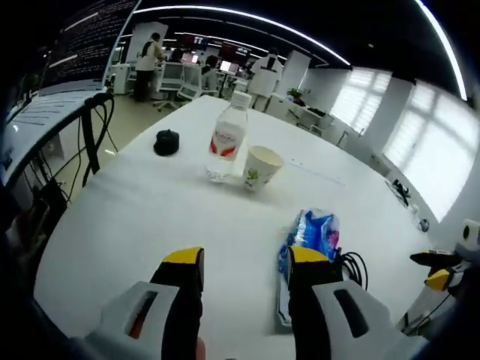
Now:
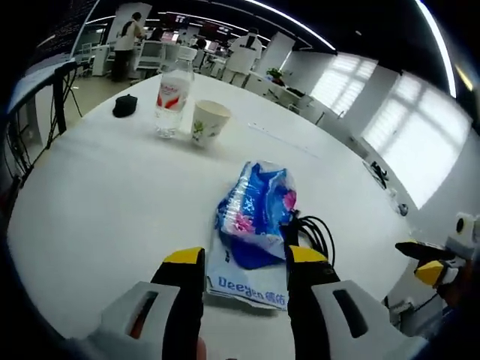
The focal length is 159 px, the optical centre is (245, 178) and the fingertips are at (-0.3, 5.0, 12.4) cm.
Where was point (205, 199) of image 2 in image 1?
[264, 246]
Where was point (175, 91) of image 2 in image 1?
[232, 140]
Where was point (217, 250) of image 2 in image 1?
[283, 289]
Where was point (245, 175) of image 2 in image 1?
[301, 224]
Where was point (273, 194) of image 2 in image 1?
[324, 238]
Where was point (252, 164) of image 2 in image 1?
[305, 212]
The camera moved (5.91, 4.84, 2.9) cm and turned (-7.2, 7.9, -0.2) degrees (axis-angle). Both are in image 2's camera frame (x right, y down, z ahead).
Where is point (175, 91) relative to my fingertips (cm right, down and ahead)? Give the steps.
Match in image 1: (232, 140)
Lens distortion: too large to triangulate
Depth by eye ≈ 21.6 cm
Right of the camera ≈ -11.5 cm
Down from the camera ≈ -14.6 cm
Offset = (right, down, depth) − fingertips = (-11.5, -14.6, 21.6) − (-0.3, 5.0, 12.4) = (-11.2, -19.6, 9.2) cm
Between the fingers? no
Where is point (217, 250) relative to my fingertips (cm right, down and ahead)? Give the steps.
Match in image 1: (283, 289)
Lens distortion: too large to triangulate
Depth by eye ≈ 16.8 cm
Right of the camera ≈ -3.3 cm
Down from the camera ≈ 8.2 cm
Offset = (right, down, depth) − fingertips = (-3.3, 8.2, 16.8) − (-0.3, 5.0, 12.4) = (-3.0, 3.2, 4.4) cm
Between the fingers? no
